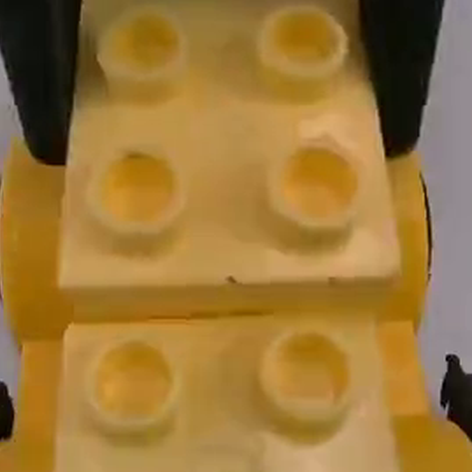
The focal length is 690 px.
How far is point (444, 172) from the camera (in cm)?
13.0
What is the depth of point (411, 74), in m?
0.07
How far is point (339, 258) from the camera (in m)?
0.07
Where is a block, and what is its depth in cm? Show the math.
Location: (227, 451)
Opposite edges: (55, 448), (393, 448)
Size in the image = 393 − 55 = 338 px
Actual size ≈ 3.2 cm
Distance from the camera = focal length × actual size / size in the image = 690 × 3.2 / 338 = 6.5 cm
